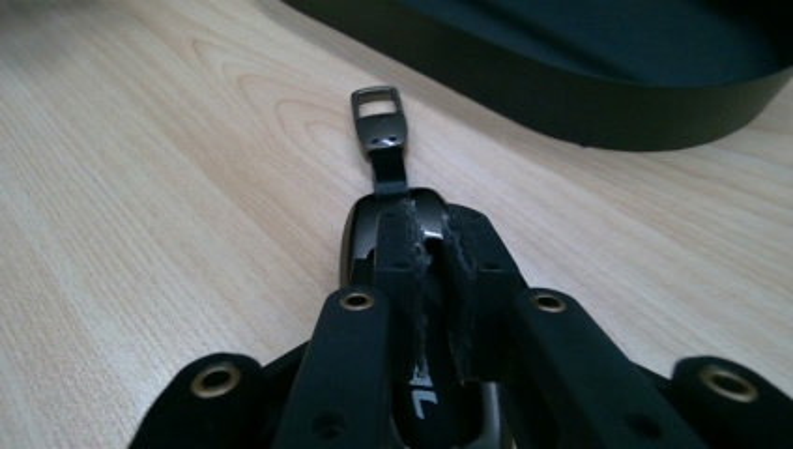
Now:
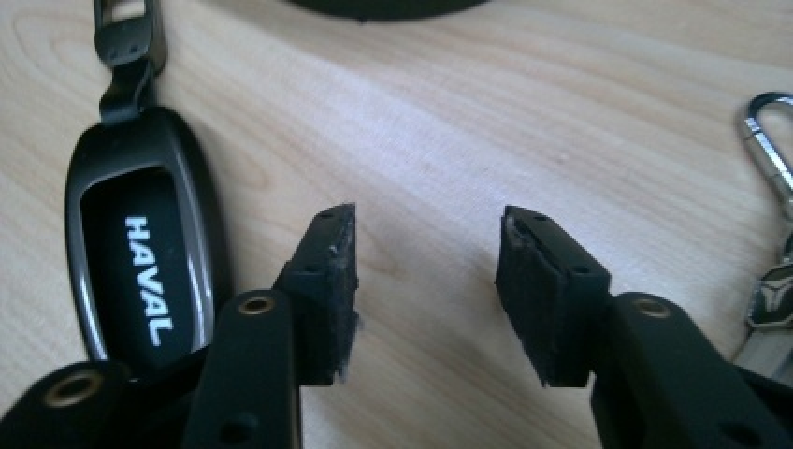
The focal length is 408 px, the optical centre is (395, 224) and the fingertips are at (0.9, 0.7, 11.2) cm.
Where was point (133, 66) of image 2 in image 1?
[391, 151]
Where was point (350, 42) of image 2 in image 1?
[575, 161]
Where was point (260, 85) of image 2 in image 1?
[494, 184]
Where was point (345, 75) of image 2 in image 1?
[573, 188]
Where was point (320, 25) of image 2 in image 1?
[545, 143]
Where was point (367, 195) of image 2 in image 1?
[611, 300]
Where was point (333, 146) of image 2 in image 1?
[571, 250]
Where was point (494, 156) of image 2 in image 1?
[739, 284]
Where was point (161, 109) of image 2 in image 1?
[425, 190]
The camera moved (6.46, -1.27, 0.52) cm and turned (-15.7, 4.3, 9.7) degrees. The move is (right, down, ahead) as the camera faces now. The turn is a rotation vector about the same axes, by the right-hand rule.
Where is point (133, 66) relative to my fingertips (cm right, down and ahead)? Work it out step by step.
In image 1: (391, 151)
Lens distortion: small
With the camera's turn undone = (391, 151) rotated by (15.7, -4.3, -9.7) degrees = (335, 31)
Disparity in x = 335 - 133 = 202 px
Pixels from centre = 335 - 395 = -60 px
Depth = (focal length · move right - pixels from centre · move ahead) / disparity = (408 · 6.46 - (-60) · 0.52) / 202 = (2635.68 - (-31.2)) / 202 = 2666.88 / 202 = 13.2 cm
Right of the camera ≈ -8.6 cm
Down from the camera ≈ -5.2 cm
From the fingertips = (right, down, depth) - fingertips = (-8.6, -5.2, 13.2) - (0.9, 0.7, 11.2) = (-9.5, -5.9, 2.0) cm
Between the fingers? no
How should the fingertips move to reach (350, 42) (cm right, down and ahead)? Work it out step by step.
In image 1: (575, 161)
Lens distortion: small
With the camera's turn undone = (575, 161) rotated by (15.7, -4.3, -9.7) degrees = (531, 13)
Disparity in x = 531 - 350 = 181 px
Pixels from centre = 531 - 395 = 136 px
Depth = (focal length · move right - pixels from centre · move ahead) / disparity = (408 · 6.46 - 136 · 0.52) / 181 = (2635.68 - 70.72) / 181 = 2564.96 / 181 = 14.2 cm
Right of the camera = (x - centre x) · depth / focal length = (350 - 395) · 14.2 / 408 = -1.6 cm
Down from the camera = (y - centre y) · depth / focal length = (42 - 224) · 14.2 / 408 = -6.3 cm
From the fingertips = (right, down, depth) - fingertips = (-1.6, -6.3, 14.2) - (0.9, 0.7, 11.2) = (-2.5, -7.0, 3.0) cm
Between the fingers? no
